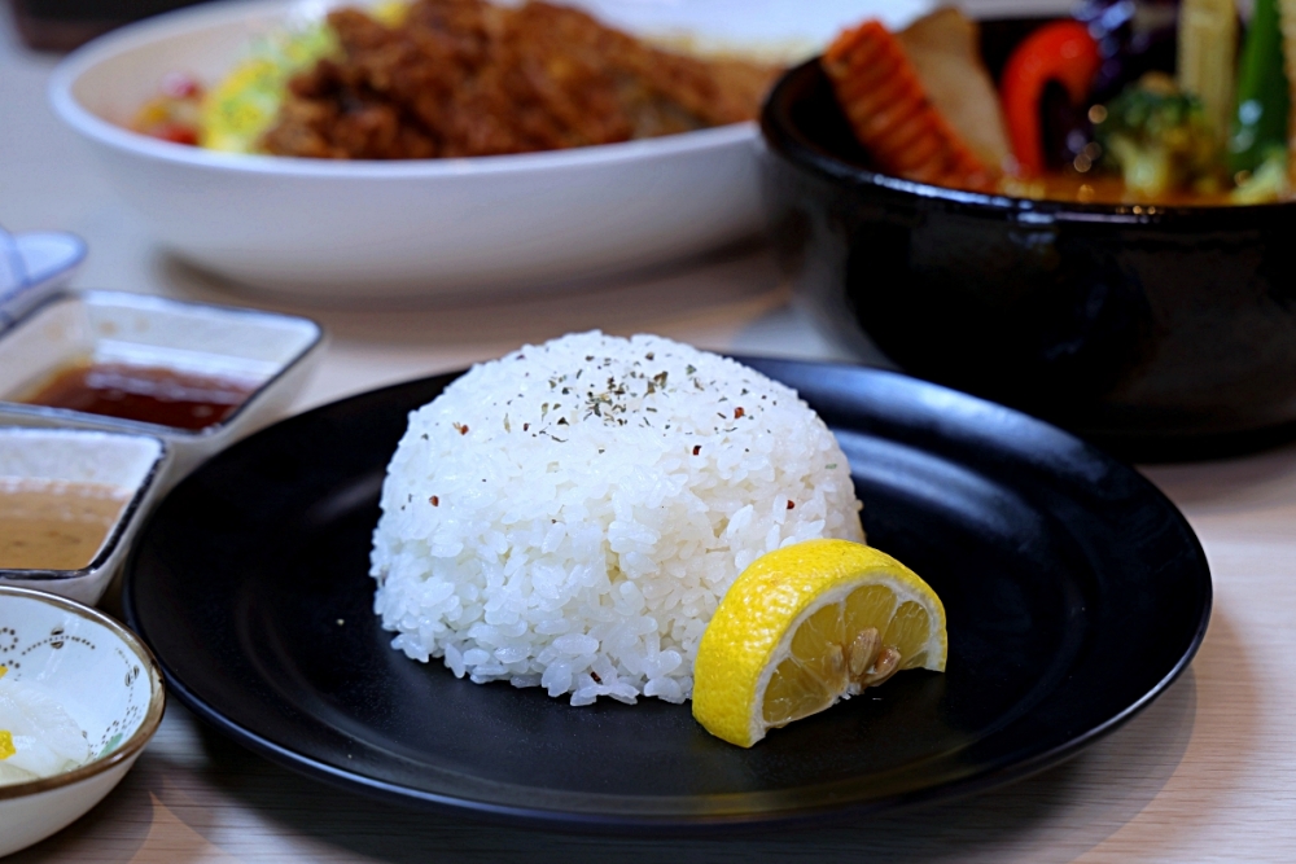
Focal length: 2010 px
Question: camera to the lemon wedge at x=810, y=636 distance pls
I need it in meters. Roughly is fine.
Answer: Approx. 0.39 meters

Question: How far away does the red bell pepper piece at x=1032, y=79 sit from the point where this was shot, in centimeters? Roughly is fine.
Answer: Approx. 61 centimeters

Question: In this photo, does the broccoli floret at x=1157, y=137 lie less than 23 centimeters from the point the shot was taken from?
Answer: No

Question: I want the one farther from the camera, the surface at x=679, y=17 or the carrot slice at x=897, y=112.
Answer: The surface at x=679, y=17

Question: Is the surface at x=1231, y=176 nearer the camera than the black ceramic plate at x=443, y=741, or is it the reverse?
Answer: The black ceramic plate at x=443, y=741

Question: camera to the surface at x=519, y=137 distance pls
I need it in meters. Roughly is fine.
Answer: Approx. 0.63 meters

